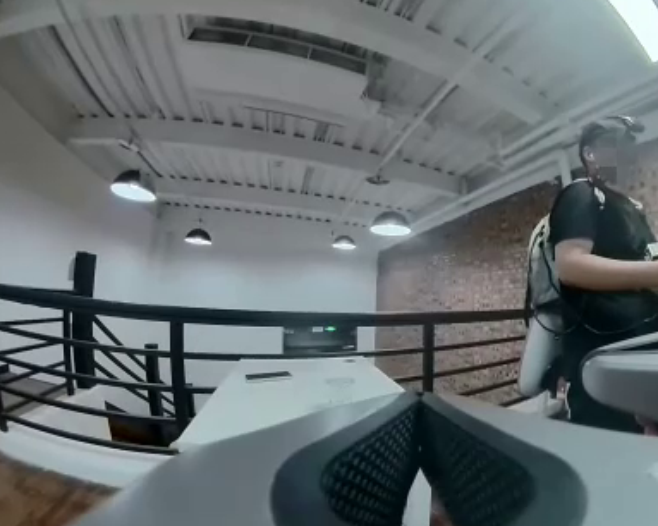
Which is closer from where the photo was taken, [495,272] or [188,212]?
[495,272]

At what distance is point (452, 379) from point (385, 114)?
368.0cm

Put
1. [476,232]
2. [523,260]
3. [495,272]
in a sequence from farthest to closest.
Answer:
1. [476,232]
2. [495,272]
3. [523,260]

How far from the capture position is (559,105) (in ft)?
5.336

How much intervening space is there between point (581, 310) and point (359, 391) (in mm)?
788

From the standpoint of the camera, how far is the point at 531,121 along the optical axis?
165.5 cm

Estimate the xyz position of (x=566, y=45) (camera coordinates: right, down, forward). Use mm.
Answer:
(1597, -1707, 1041)

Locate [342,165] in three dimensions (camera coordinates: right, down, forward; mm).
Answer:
(134, -1229, 3231)

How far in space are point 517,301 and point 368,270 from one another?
14.029 feet

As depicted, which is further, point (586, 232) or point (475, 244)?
point (475, 244)

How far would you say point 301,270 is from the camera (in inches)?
244.50

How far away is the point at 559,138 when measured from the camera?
1624 millimetres

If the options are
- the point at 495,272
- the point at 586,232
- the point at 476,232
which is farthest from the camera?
the point at 476,232

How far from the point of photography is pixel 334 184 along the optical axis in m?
4.601

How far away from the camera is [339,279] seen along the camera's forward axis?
6.336 m

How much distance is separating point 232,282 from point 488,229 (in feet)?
17.414

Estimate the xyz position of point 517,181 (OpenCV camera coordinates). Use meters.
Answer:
(2.142, -1.001, 2.403)

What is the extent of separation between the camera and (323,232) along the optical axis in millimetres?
6379

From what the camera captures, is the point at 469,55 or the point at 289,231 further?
the point at 289,231

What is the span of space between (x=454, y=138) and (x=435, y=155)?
88.3 centimetres

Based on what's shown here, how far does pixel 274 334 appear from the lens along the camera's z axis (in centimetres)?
610.5

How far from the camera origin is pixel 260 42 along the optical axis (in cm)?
163.4

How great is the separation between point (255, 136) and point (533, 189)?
3334mm
